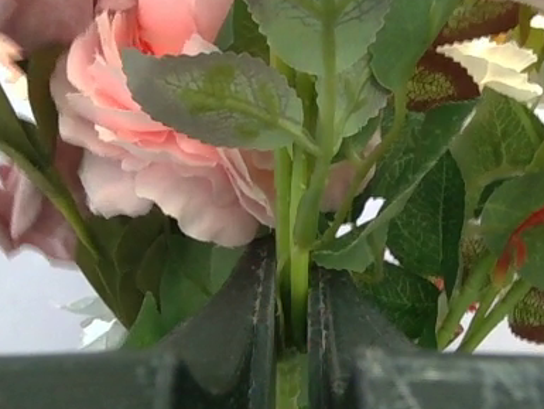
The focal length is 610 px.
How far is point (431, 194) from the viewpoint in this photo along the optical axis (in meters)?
0.136

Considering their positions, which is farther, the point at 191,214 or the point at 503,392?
the point at 191,214

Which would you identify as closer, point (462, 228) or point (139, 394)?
point (139, 394)

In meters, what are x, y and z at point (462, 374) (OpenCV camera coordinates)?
(0.011, 0.009, 0.033)

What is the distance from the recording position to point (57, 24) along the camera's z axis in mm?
122

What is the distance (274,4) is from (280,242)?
0.047 m

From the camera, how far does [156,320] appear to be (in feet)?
0.501

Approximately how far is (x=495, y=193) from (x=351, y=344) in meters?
0.064

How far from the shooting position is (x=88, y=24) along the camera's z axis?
124 millimetres

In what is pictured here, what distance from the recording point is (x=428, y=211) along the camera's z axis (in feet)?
0.453

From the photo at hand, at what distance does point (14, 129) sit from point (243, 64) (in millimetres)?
57

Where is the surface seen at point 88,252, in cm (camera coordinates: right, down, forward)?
(-4.2, 1.1, 14.4)

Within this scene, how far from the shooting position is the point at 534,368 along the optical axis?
34 mm

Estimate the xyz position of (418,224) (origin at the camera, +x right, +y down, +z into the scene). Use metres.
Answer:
(0.034, 0.004, 0.140)

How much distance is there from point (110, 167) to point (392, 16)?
6.6 cm

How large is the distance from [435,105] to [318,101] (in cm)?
2.8

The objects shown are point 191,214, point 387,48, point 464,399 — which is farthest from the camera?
point 191,214

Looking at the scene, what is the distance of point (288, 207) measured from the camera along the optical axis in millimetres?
113

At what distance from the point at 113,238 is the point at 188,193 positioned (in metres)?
0.029

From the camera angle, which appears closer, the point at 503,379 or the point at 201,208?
the point at 503,379

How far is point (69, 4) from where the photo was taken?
4.78 inches

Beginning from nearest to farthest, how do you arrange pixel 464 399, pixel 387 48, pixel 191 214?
1. pixel 464 399
2. pixel 387 48
3. pixel 191 214

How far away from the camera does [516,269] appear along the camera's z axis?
135mm
